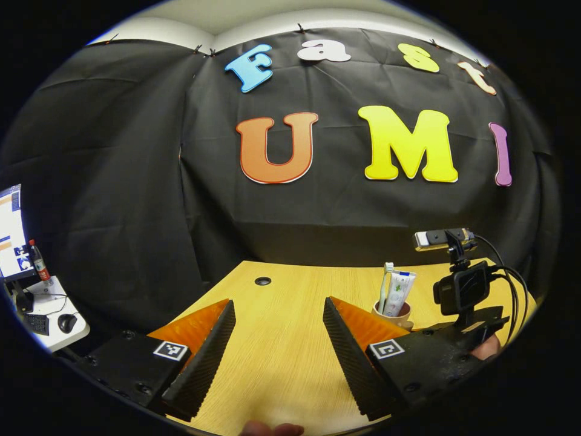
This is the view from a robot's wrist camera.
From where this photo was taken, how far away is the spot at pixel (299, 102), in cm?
57 cm
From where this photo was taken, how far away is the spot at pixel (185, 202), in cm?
62 cm
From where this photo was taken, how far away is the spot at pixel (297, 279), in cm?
51 cm
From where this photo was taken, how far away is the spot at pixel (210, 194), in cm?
62 cm
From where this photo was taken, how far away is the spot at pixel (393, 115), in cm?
48 cm
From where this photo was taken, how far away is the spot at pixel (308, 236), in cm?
58 cm
